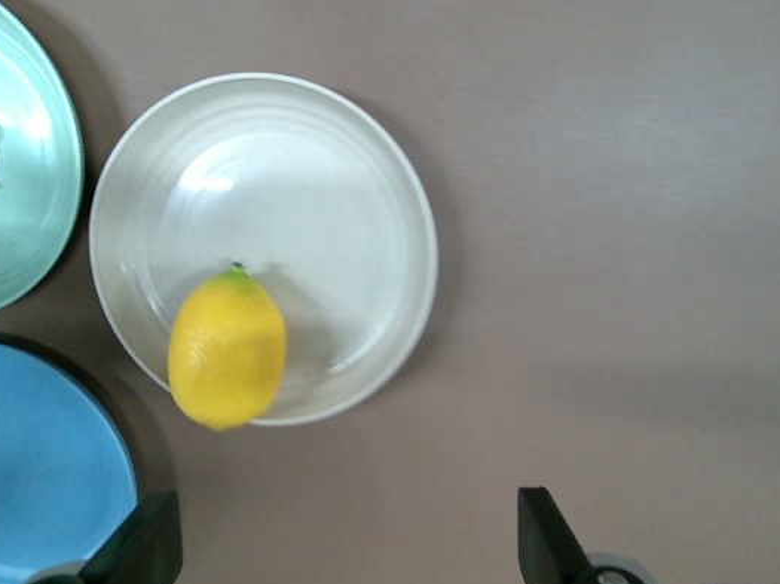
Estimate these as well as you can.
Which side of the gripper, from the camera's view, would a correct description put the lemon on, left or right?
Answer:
left
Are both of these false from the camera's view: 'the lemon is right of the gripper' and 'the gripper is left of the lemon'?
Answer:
yes
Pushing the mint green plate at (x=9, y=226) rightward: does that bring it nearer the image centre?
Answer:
yes
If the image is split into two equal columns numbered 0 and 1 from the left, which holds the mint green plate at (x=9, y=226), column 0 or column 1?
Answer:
column 0
